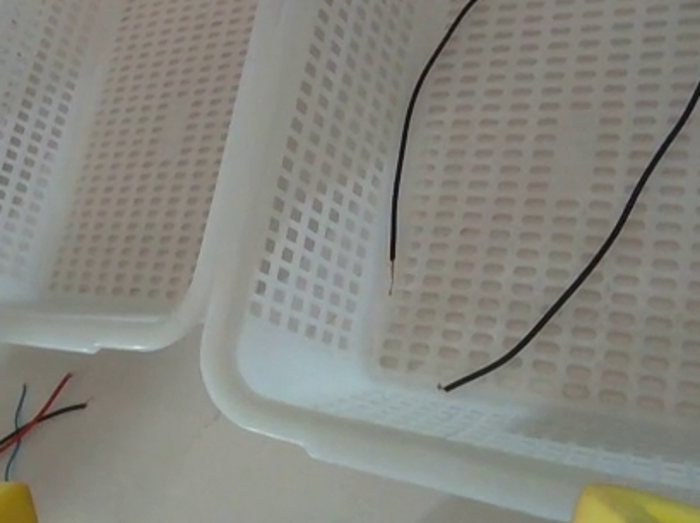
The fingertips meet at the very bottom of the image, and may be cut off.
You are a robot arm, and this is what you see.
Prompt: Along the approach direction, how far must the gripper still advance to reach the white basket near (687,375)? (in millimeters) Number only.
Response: 181

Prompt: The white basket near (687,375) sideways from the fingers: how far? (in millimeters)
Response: right: 173

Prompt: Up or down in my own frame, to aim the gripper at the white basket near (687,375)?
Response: down

